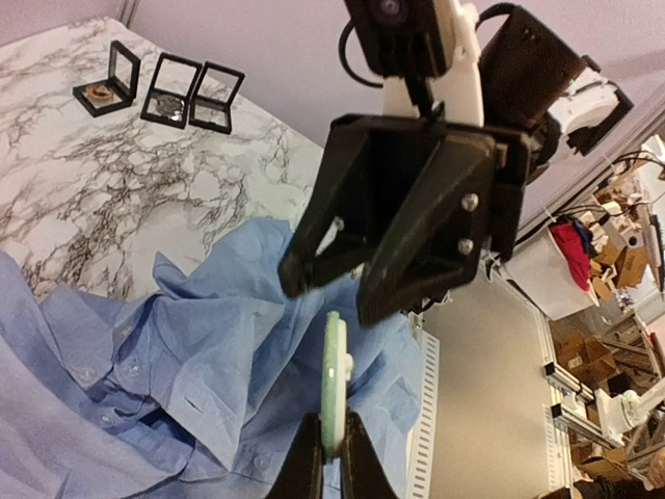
Say the depth of pixel (483,329). I need it in centimetres. Roughly is fine.

It's about 62 cm away.

Farther one, pixel (248,484) or pixel (350,331)?

Pixel (350,331).

Say the depth of pixel (493,148). I need it in centimetres. Roughly is fine.

Depth: 13 cm.

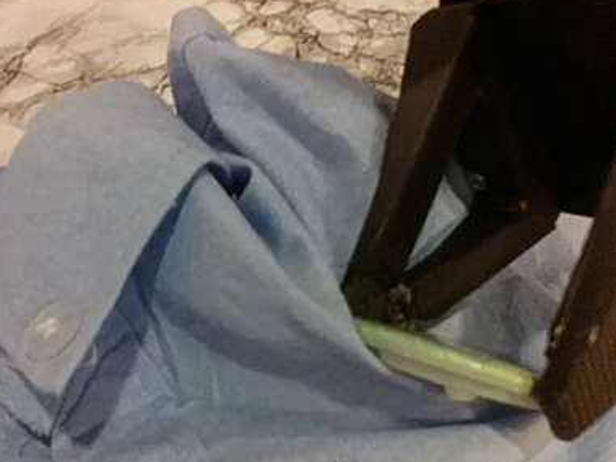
Say the depth of pixel (334,91). I need it in centimetres. Roughly is fine.

It's about 12 cm away.

Farther one, pixel (312,33) or pixel (36,173)?

Pixel (312,33).

Say the depth of pixel (460,368). I need it in centimetres. Roughly is fine.

Depth: 8 cm.

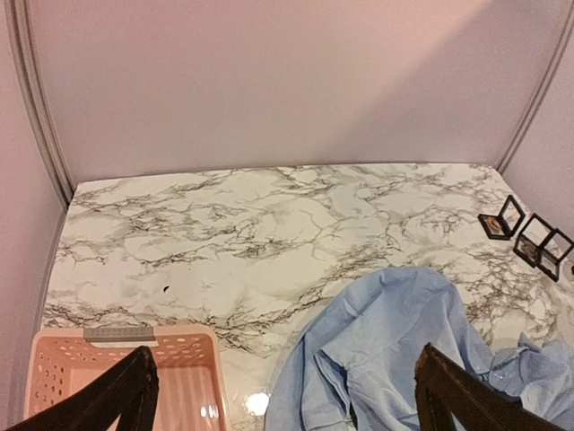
Say the depth of pixel (206,39). I need it in centimetres. Roughly is fine.

It's about 42 cm away.

Farther one, pixel (257,355) or pixel (150,80)?

Pixel (150,80).

Say the depth of pixel (203,328). I need it in centimetres. Roughly is fine.

Depth: 29 cm.

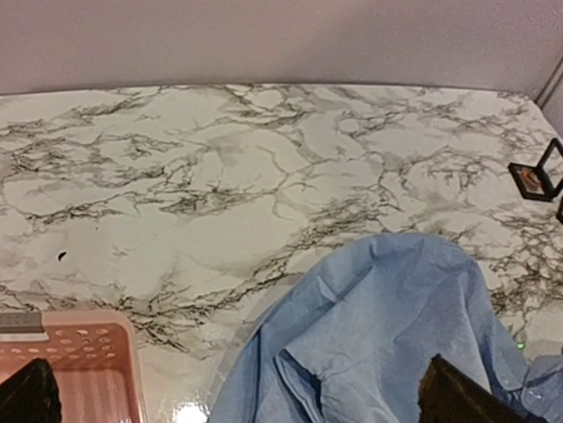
Say the depth of pixel (126,414). I need it in centimetres. Roughly is fine.

It's about 30 cm away.

Farther one, pixel (50,352) or pixel (238,43)?

Pixel (238,43).

Say the depth of pixel (497,23). I need it in centimetres. Roughly is fine.

Depth: 65 cm.

